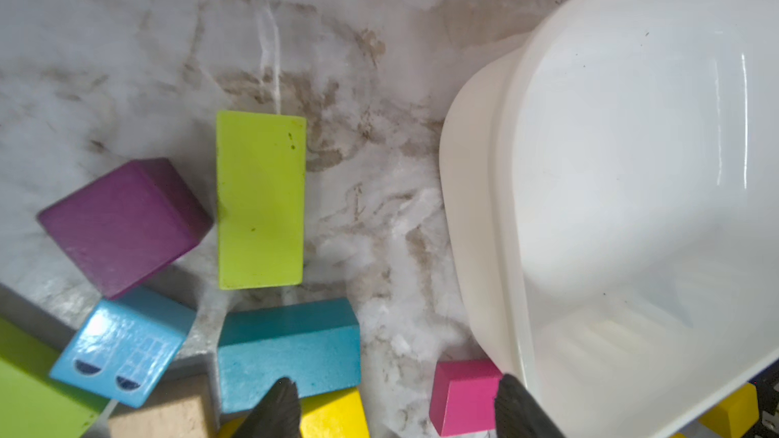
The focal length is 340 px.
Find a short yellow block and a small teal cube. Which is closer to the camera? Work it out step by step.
Short yellow block: pixel (729, 419), depth ≈ 21.9 cm
Small teal cube: pixel (119, 353), depth ≈ 11.2 cm
Compare the depths: 11.2 < 21.9
Closer: small teal cube
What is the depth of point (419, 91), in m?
0.151
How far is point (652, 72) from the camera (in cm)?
19.0
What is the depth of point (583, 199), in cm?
18.5
